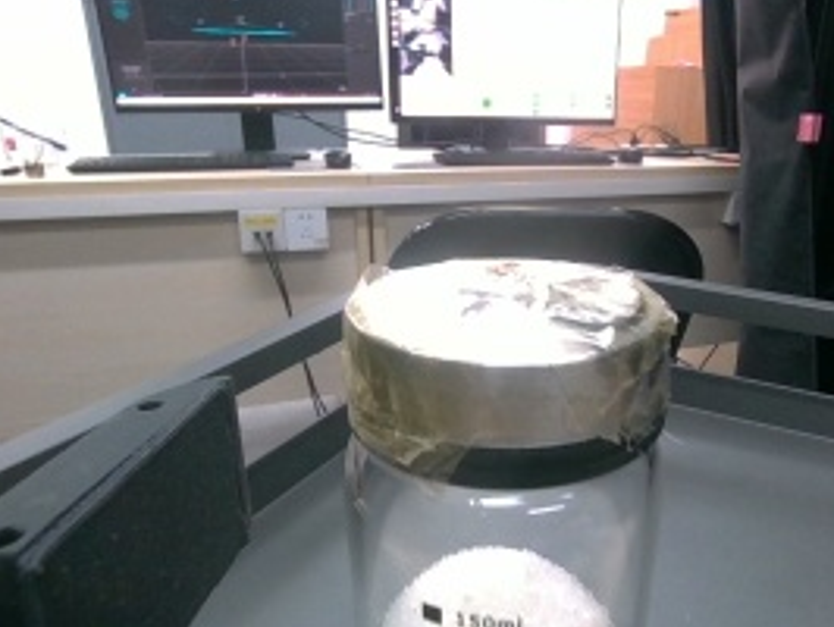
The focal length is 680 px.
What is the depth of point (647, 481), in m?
0.12
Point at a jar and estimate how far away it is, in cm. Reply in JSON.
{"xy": [506, 352], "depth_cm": 10.3}
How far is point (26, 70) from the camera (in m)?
2.29
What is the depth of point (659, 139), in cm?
202.4
